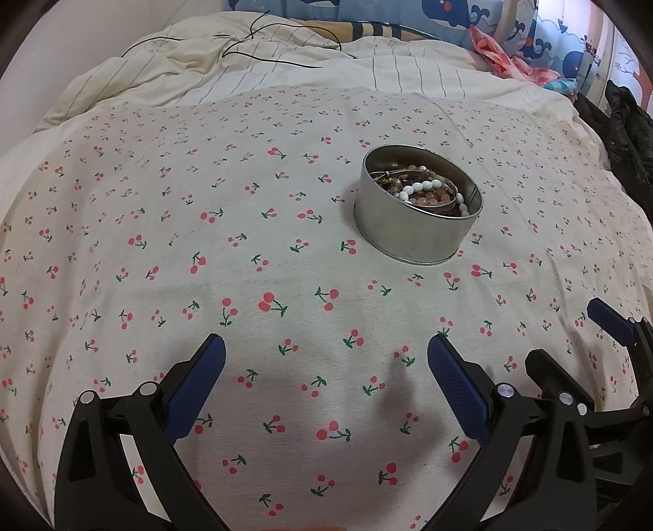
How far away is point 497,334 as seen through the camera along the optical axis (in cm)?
14.0

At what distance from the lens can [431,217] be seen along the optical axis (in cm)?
14.6

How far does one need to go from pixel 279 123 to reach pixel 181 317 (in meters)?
0.253

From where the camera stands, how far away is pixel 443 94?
41.9 centimetres

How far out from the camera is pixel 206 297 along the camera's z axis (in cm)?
15.7

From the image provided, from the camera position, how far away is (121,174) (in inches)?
9.30

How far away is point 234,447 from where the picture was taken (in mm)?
106

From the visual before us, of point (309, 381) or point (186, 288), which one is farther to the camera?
point (186, 288)

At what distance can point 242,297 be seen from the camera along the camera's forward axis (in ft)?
0.514

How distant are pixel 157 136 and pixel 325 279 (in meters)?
0.383

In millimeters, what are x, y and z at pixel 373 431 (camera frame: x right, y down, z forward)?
(27, 92, 116)

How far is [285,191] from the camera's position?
0.210 m

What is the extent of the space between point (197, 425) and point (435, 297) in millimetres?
172

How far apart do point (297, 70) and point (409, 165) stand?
15.96 inches

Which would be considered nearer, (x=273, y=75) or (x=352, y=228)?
(x=352, y=228)

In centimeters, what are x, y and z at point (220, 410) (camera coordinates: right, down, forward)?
(-6.1, 8.4, 12.0)

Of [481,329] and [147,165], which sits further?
[147,165]
